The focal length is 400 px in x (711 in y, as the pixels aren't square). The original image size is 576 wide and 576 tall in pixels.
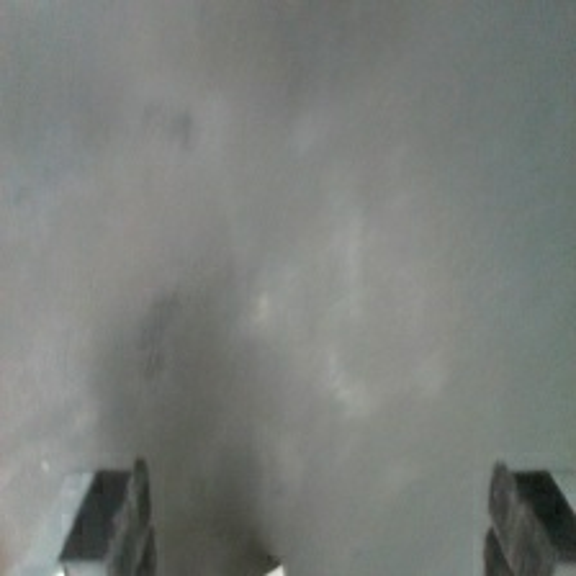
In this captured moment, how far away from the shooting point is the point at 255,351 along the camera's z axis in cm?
13.9

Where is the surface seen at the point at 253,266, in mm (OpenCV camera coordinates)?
(-12, -3, 130)

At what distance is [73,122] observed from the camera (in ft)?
0.356

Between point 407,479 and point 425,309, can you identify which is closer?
point 425,309

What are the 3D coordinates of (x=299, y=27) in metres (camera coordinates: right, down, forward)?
(0.002, -0.040, 0.113)

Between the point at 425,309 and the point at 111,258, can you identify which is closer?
the point at 111,258

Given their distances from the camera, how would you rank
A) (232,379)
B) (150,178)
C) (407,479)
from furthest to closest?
1. (407,479)
2. (232,379)
3. (150,178)

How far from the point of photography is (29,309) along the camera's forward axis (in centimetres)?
12.0

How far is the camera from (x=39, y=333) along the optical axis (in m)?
0.123

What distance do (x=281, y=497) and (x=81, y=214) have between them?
9.2 centimetres

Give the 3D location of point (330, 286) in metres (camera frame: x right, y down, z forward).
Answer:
(0.013, 0.001, 0.138)

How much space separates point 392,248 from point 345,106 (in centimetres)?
3.4

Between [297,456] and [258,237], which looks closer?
[258,237]

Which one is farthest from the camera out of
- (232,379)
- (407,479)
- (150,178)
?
(407,479)

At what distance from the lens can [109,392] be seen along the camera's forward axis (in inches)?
5.23

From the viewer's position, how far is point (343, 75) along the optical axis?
119mm

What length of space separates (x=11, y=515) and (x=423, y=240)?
0.151 metres

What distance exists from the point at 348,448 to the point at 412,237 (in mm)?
53

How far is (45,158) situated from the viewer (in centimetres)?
11.0

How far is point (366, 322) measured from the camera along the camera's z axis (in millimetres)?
145

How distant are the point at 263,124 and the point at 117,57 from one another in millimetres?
40

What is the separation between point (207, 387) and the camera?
14.0cm

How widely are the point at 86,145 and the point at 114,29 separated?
0.78 inches
